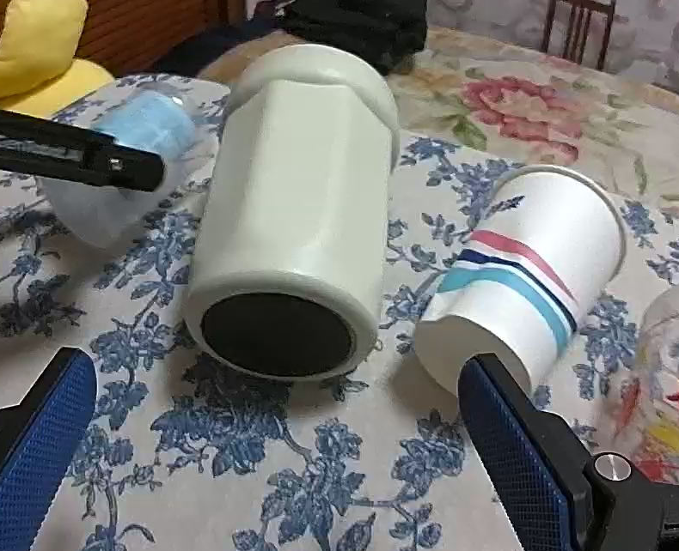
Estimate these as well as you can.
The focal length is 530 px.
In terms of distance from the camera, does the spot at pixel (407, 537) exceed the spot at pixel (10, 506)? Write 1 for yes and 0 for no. 1
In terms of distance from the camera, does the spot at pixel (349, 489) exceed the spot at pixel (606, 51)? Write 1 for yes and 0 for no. 0
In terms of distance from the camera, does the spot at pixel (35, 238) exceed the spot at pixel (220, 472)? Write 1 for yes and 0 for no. 1
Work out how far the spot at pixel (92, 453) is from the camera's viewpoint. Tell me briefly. It's 17.3 centimetres away.
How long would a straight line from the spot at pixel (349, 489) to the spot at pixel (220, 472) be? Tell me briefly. Best guess: 4.5 centimetres.
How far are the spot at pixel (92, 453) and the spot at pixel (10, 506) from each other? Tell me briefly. About 11.6 centimetres.
